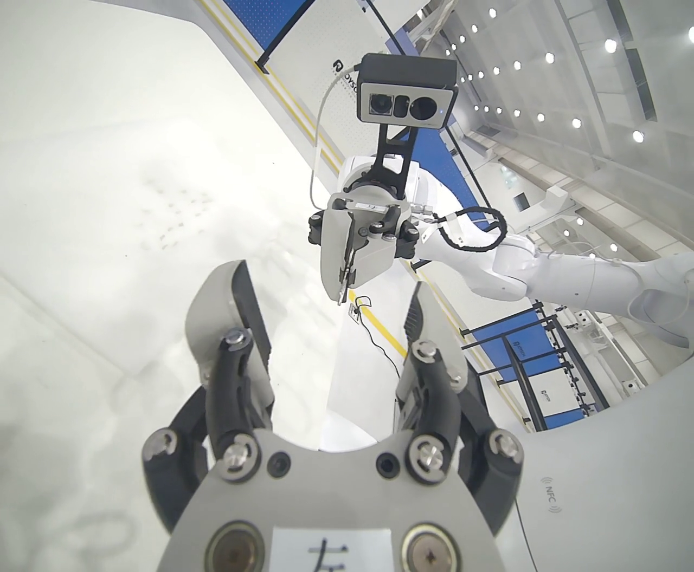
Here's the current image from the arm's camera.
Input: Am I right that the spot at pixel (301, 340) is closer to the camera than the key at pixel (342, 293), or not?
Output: no
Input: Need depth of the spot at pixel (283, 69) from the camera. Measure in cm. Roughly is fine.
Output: around 246 cm
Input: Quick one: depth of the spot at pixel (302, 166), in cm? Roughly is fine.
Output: around 61 cm
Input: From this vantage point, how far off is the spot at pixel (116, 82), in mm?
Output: around 274 mm
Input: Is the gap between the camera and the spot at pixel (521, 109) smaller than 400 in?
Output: yes
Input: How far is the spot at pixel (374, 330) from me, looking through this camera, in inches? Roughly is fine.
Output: around 87 in
